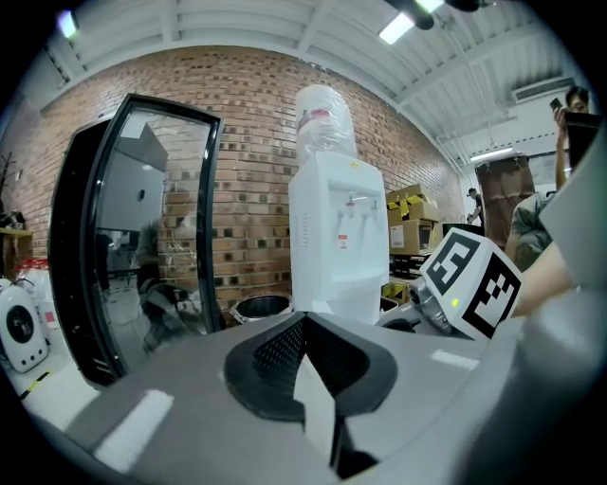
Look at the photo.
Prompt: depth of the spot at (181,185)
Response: 13.3 inches

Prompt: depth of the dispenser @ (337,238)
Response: 16.9 inches

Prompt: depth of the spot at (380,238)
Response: 19.3 inches

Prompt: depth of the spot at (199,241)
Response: 14.3 inches

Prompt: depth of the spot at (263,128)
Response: 28.0 inches

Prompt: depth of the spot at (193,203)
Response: 14.2 inches

